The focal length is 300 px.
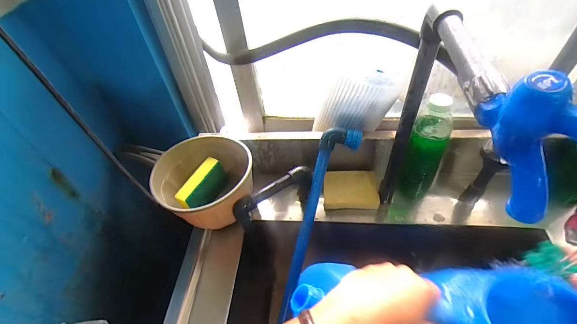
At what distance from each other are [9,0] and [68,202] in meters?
0.295

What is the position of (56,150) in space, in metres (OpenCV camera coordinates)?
(-0.363, -0.018, 0.473)

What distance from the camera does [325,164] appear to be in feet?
1.770

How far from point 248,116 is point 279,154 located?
0.153 metres

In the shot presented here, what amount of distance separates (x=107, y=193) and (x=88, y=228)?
0.225ft

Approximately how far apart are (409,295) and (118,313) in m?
0.527

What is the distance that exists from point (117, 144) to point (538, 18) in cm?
77.5

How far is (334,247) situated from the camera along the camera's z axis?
2.211 feet

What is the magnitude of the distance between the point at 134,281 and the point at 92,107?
0.341m

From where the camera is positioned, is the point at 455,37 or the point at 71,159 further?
the point at 71,159

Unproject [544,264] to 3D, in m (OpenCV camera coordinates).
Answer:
(0.307, 0.123, 0.362)

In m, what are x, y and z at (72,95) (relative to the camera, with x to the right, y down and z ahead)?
(-0.346, -0.106, 0.484)

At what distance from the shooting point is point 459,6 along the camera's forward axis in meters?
0.508

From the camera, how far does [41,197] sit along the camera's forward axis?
0.442 metres

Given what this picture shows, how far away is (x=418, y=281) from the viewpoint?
31.2 centimetres

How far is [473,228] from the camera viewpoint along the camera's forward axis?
0.577 meters

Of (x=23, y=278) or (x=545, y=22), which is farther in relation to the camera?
(x=545, y=22)

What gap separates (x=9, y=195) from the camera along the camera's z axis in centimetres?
38.5

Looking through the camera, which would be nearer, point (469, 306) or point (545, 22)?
point (469, 306)

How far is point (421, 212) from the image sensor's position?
571mm

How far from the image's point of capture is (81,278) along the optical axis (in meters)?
0.526

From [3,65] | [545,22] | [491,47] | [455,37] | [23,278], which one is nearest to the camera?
[455,37]

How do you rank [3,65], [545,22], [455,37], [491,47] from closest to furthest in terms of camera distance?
[455,37] < [3,65] < [545,22] < [491,47]
